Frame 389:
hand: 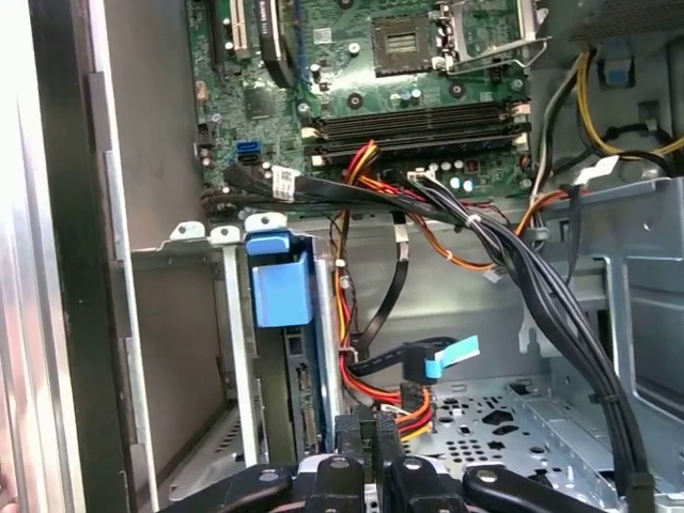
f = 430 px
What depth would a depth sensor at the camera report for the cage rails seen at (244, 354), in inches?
7
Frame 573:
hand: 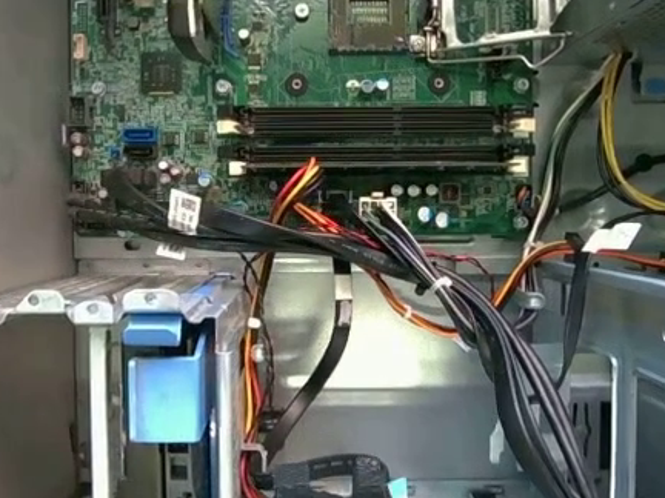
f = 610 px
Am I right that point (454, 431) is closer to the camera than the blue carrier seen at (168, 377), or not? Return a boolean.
false
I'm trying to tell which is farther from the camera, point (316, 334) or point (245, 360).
point (316, 334)
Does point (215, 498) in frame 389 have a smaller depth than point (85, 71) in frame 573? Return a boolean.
true
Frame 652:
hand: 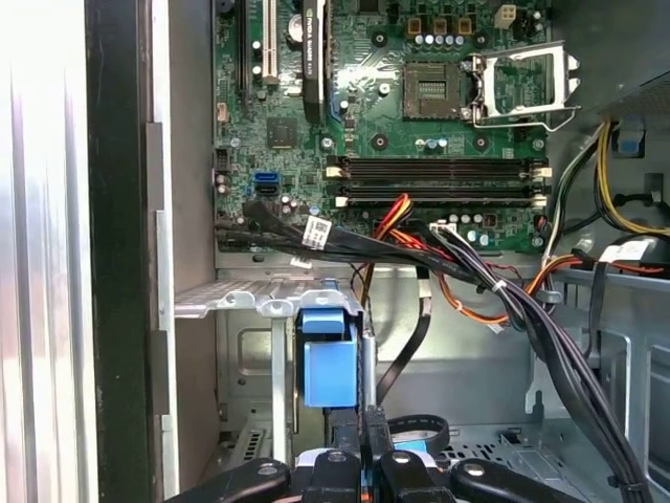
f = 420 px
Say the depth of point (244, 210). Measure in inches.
11
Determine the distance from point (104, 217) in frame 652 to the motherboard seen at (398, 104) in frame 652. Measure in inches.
9
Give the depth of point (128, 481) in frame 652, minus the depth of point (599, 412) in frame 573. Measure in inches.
-7
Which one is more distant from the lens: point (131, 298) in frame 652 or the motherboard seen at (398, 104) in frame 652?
motherboard seen at (398, 104) in frame 652
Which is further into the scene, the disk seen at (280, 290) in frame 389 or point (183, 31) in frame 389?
point (183, 31) in frame 389
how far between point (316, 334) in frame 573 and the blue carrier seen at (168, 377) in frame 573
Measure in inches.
6
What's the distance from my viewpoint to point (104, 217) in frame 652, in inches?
6
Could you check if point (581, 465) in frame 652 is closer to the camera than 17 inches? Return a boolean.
true
